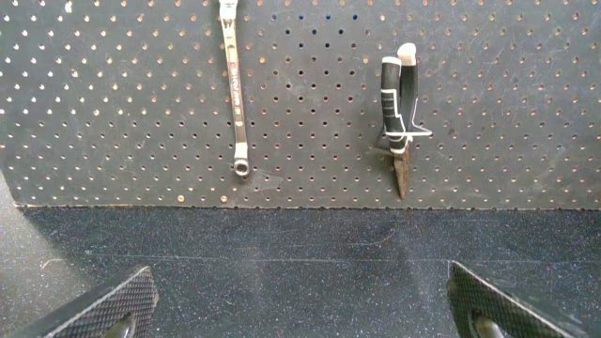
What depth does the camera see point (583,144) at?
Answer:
33.5 cm
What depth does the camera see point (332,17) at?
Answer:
28.9 cm
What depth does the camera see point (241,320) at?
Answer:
24.6 cm
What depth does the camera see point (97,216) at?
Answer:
35.8 cm
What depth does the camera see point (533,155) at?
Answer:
34.2 cm
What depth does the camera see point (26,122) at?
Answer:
33.5 cm
